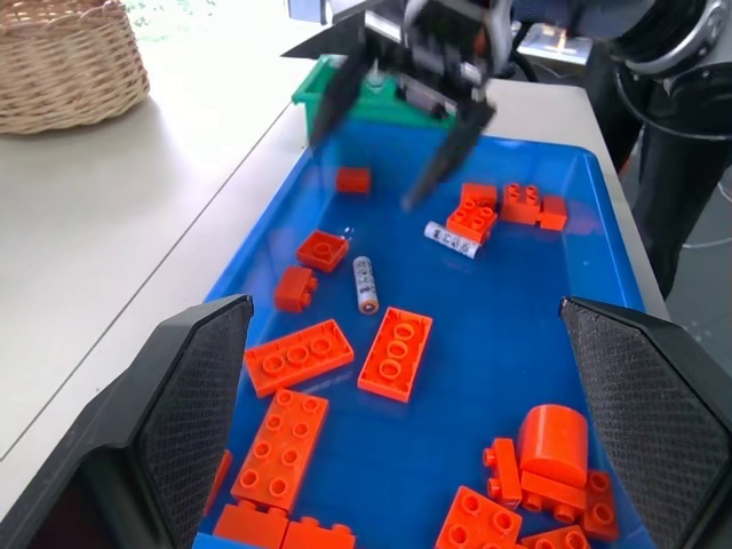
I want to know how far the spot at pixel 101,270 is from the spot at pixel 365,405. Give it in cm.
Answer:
approx. 22.7cm
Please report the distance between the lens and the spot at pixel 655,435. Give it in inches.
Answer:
approx. 2.7in
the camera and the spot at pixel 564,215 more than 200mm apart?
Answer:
yes
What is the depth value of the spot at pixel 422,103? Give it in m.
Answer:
approx. 0.285m
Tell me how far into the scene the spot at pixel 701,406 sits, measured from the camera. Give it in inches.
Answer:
approx. 2.4in
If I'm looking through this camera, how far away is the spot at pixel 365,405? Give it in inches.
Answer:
approx. 9.9in
